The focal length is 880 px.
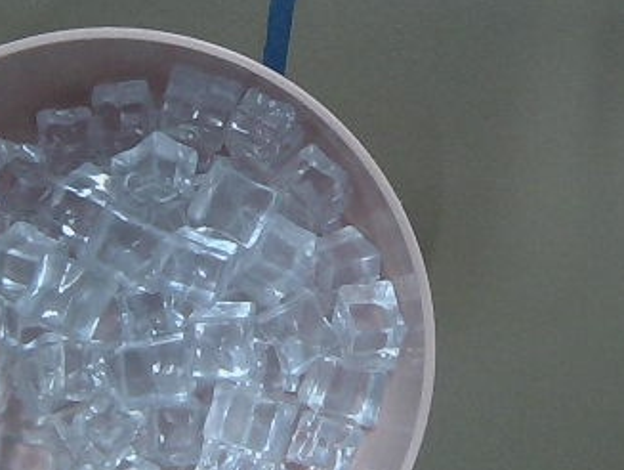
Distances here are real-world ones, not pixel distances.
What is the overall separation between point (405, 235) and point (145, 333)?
10.8 centimetres

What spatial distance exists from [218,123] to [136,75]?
0.03 meters

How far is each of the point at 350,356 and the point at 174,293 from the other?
0.221 feet

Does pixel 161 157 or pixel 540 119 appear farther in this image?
pixel 540 119

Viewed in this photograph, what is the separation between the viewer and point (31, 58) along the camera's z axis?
0.947ft

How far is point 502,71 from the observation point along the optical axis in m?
0.37

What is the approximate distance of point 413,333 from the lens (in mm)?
306

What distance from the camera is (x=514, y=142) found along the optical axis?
1.211 ft

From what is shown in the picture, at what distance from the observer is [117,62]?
0.30 metres

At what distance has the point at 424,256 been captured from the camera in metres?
0.38

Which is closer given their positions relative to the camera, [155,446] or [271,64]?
[155,446]

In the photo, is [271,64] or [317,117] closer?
[317,117]

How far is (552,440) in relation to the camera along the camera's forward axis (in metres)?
0.38

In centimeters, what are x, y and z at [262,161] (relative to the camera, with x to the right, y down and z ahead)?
(-1.8, -2.6, 31.8)

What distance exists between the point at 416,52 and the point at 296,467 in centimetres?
17.2

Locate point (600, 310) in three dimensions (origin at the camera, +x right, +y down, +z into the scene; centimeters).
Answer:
(12.4, 3.3, 37.5)

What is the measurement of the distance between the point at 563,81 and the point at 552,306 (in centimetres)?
9.7

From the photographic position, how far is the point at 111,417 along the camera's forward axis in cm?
33.6

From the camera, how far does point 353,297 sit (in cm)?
32.9

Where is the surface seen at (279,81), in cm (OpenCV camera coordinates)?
(-1.0, -4.8, 27.6)

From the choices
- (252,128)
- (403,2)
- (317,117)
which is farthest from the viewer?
(403,2)

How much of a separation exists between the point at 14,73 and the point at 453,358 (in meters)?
0.21

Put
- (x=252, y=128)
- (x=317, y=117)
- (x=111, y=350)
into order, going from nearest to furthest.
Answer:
(x=317, y=117), (x=252, y=128), (x=111, y=350)
